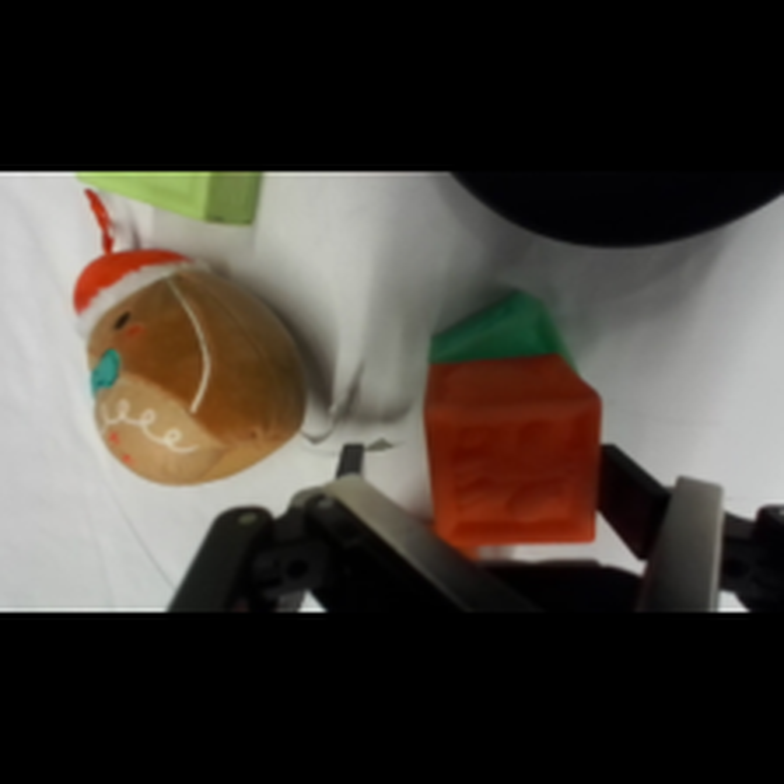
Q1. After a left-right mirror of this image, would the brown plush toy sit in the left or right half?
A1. right

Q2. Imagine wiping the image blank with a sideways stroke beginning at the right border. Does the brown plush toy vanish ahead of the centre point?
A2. no

